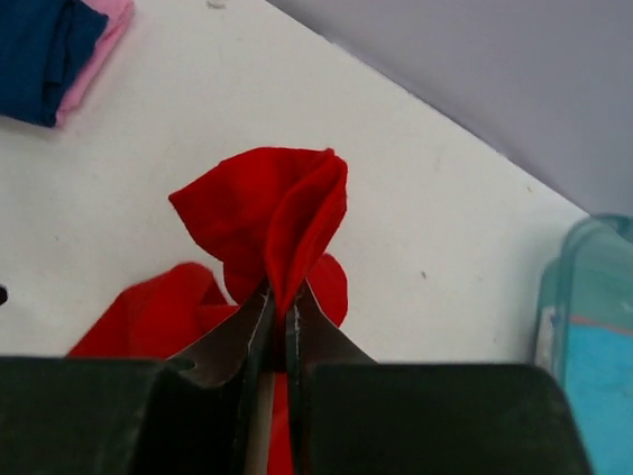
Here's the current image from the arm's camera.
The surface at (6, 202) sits 19 in from the camera.
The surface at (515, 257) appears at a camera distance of 22 in.
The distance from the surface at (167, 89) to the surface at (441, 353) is 18 in.
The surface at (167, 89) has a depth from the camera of 22 in.
